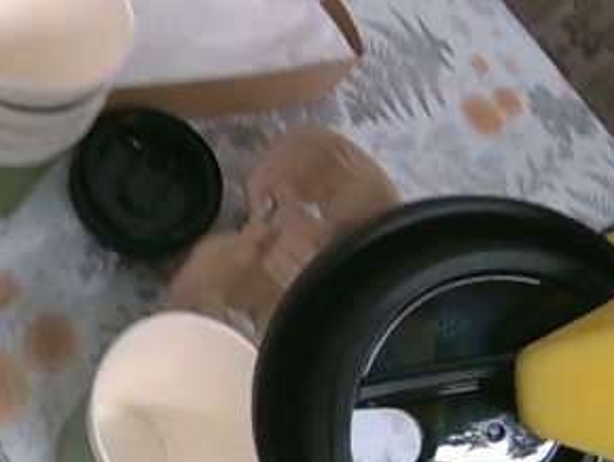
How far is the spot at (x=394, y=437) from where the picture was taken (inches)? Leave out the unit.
6
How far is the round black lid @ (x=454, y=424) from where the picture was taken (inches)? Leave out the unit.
6
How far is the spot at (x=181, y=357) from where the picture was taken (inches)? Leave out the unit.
15
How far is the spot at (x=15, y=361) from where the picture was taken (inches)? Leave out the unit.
16
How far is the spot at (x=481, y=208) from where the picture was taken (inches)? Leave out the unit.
7
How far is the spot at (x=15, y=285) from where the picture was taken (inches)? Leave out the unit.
17
